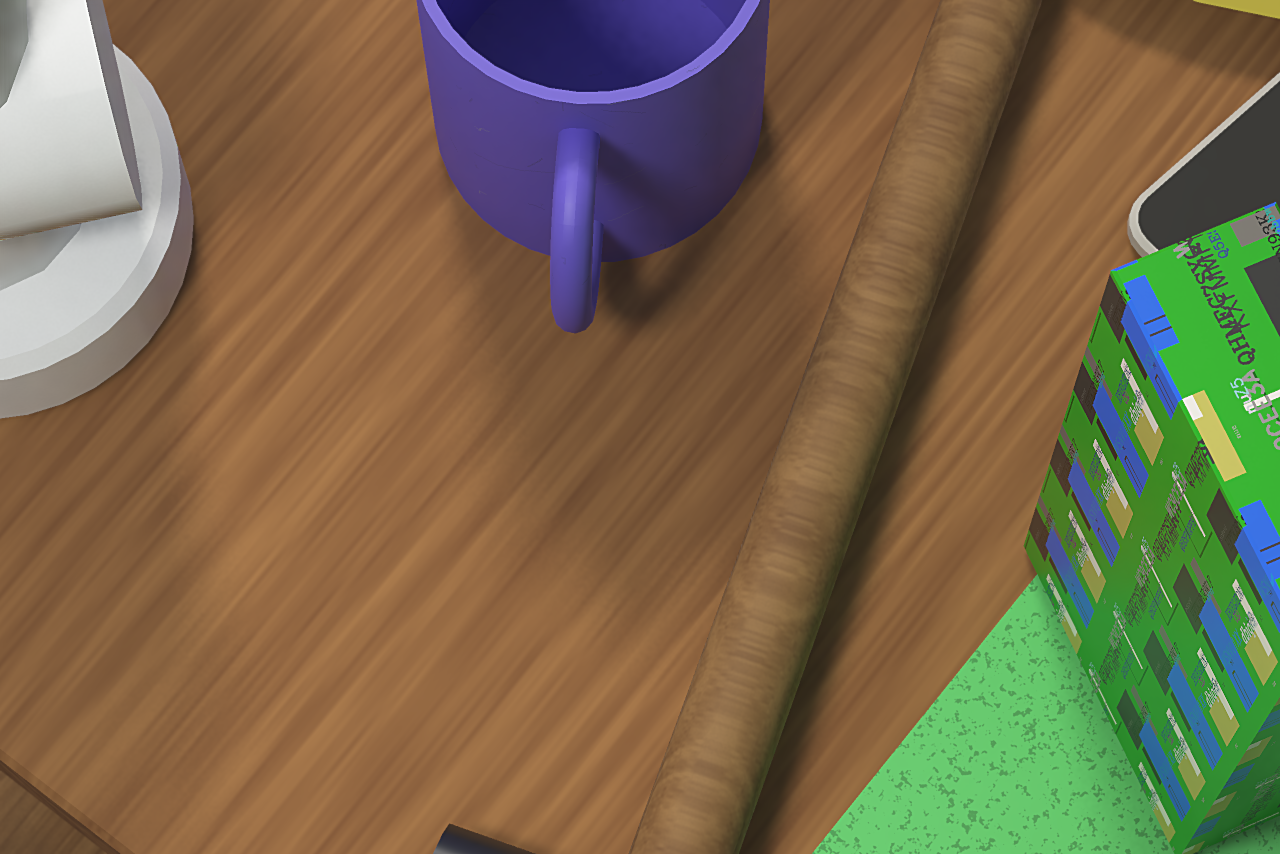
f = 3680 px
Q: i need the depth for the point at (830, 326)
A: The point at (830, 326) is at a depth of 92.1 centimetres.
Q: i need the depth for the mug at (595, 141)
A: The mug at (595, 141) is at a depth of 86.9 centimetres.
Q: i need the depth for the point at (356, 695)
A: The point at (356, 695) is at a depth of 91.4 centimetres.
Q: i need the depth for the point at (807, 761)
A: The point at (807, 761) is at a depth of 90.7 centimetres.
